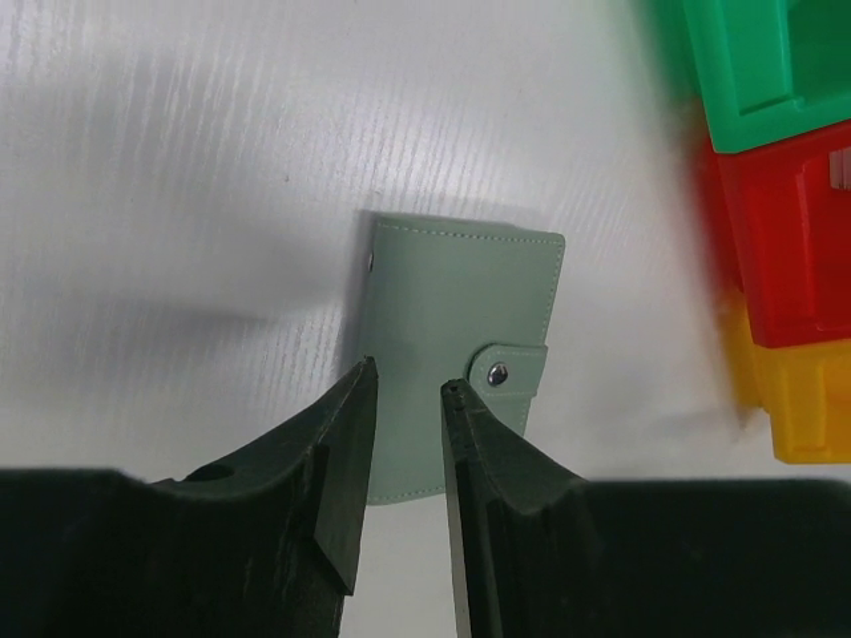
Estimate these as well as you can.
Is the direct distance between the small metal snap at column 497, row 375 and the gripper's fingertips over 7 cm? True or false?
false

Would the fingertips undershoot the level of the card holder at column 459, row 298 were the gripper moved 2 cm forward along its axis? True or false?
true

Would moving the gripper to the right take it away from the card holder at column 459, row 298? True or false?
false

